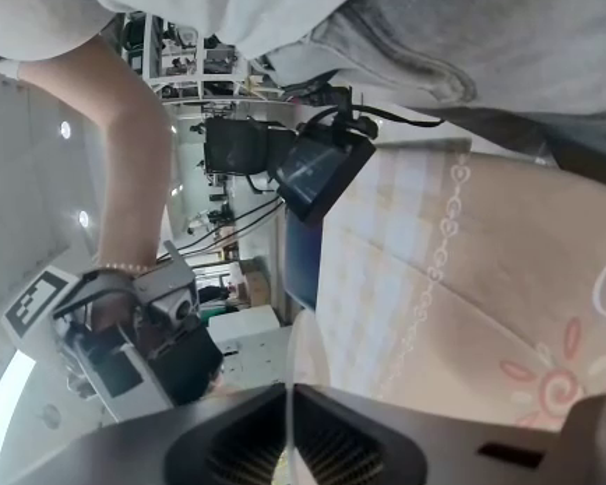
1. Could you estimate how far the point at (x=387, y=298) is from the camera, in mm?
333 mm
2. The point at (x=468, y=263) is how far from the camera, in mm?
212 mm
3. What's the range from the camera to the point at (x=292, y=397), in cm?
6.9 cm
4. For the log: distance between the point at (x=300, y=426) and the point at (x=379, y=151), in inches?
14.6 in
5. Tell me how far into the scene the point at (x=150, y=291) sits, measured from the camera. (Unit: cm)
14.5 cm
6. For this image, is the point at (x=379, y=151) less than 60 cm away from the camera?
Yes
